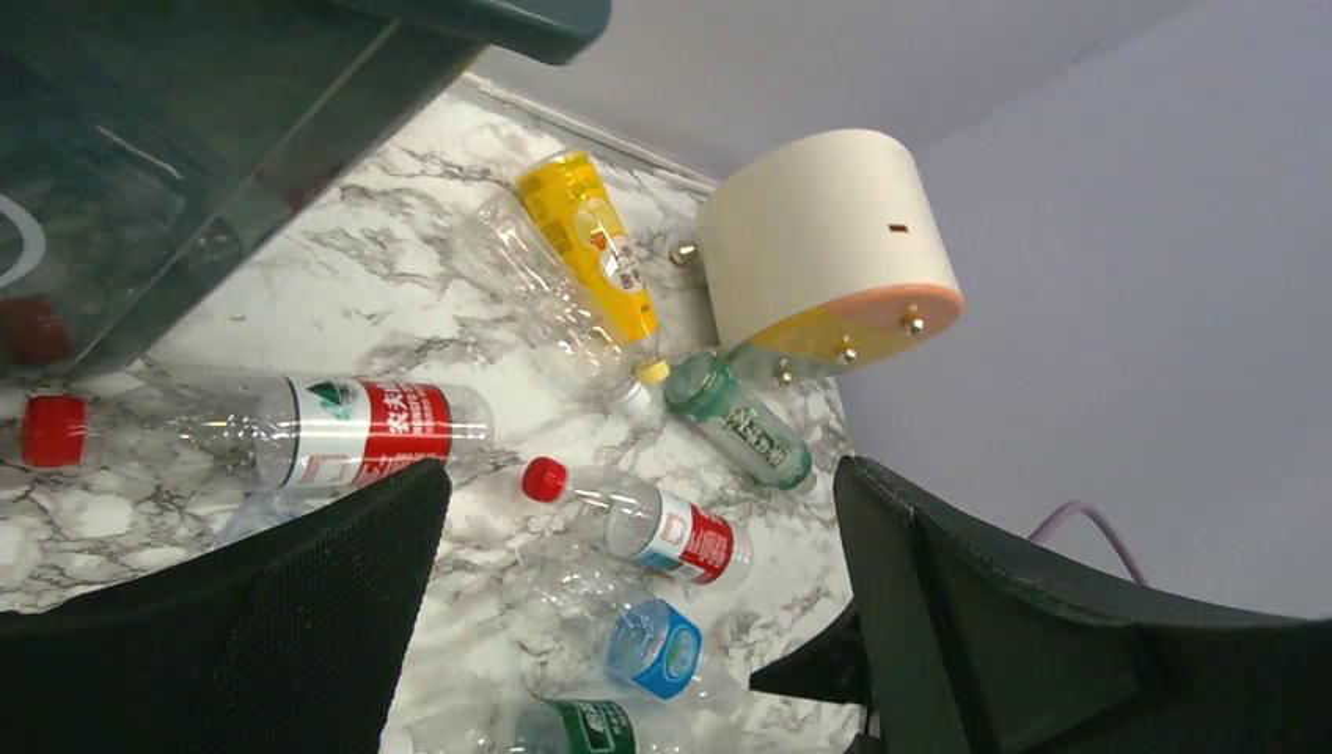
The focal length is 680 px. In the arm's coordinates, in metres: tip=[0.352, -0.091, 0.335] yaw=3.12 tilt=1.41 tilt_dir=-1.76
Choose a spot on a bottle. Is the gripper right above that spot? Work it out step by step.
Bottle: at (663, 534)
Going straight down, the gripper lands at: (207, 622)
Offset right in the picture ≈ 0.279 m
Offset up in the picture ≈ 0.086 m
Picture right, in the arm's axes = (cos(yaw), sin(yaw)) = (cos(3.12), sin(3.12)) = (-1.000, 0.022)
Picture up, in the arm's axes = (-sin(yaw), cos(yaw)) = (-0.022, -1.000)
Move = offset right * picture right + offset up * picture up = 0.279 * (-1.000, 0.022) + 0.086 * (-0.022, -1.000) = (-0.281, -0.080) m
New position = tip + move = (0.352, -0.091) + (-0.281, -0.080) = (0.071, -0.171) m
Length of the move = sqrt((-0.281)^2 + (-0.080)^2) = 0.292 m
Lined up (within 0.02 m)? 0.292 >= 0.02, so no
